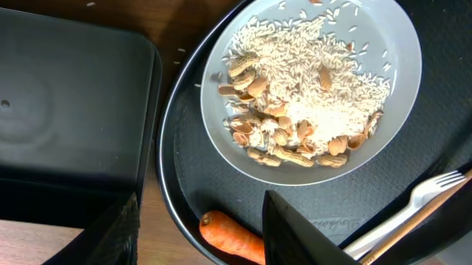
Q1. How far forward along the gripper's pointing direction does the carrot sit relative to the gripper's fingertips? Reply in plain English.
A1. 0.137m along the approach axis.

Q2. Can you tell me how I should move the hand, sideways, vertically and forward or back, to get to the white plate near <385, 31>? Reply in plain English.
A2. 0.151m right, 0.017m up and 0.173m forward in the hand's frame.

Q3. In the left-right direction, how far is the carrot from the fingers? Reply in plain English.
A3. 0.023m right, approximately.

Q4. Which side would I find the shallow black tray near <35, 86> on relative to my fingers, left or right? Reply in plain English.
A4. The answer is left.

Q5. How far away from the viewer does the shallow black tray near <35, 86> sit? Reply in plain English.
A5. Somewhere near 0.260m.

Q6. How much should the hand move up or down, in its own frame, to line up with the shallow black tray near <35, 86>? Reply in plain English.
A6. The up/down offset of the shallow black tray near <35, 86> from the tool axis, in the tool frame, is 0.030m down.

